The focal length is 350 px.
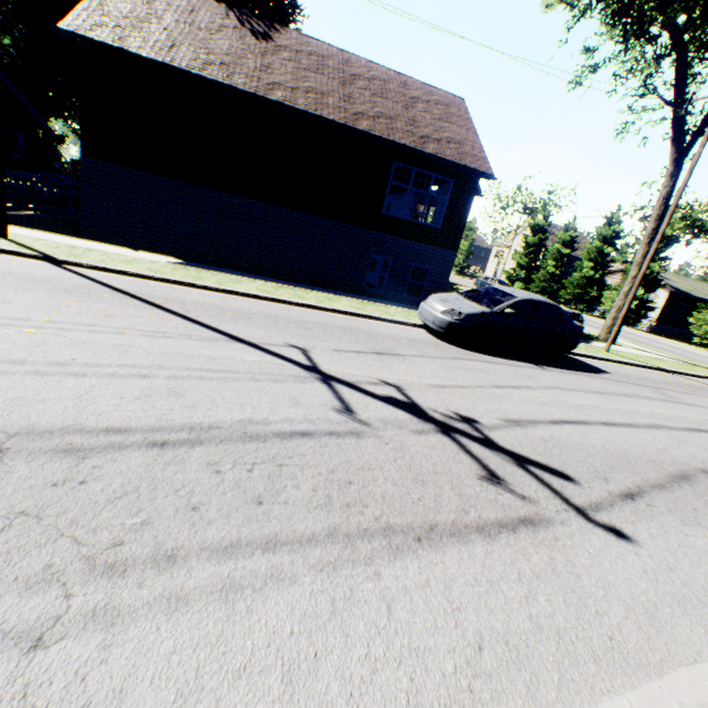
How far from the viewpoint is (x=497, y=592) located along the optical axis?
2316mm

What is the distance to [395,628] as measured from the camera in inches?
75.8

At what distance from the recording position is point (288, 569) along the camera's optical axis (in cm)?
211

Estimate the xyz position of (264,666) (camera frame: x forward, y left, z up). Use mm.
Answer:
(1626, 409, -1435)

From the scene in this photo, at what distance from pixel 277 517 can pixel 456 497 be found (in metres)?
1.63

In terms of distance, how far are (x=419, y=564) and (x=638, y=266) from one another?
20299mm

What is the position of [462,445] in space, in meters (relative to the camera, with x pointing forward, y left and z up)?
(4.12, -1.27, -1.06)

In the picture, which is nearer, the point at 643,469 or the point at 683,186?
the point at 643,469

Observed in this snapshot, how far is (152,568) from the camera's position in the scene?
193 centimetres

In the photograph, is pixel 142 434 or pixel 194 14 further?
pixel 194 14

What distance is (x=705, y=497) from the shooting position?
4.31 meters

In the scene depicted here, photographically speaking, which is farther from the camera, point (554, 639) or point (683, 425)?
point (683, 425)

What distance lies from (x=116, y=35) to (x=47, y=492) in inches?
627

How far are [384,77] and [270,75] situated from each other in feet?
21.0

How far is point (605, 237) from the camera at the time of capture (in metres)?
38.4

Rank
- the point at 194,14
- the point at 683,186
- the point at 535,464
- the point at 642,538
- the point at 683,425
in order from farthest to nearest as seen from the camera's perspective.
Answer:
the point at 194,14, the point at 683,186, the point at 683,425, the point at 535,464, the point at 642,538

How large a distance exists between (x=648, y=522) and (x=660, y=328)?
44.9 metres

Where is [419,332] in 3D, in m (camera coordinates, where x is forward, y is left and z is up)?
(9.77, -1.82, 0.60)

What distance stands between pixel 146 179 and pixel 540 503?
15.6m

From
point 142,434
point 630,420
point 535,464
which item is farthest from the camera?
point 630,420

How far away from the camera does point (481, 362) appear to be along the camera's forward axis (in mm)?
8117

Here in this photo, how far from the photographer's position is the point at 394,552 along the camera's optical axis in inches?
94.8

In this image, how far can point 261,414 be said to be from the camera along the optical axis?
12.2 feet
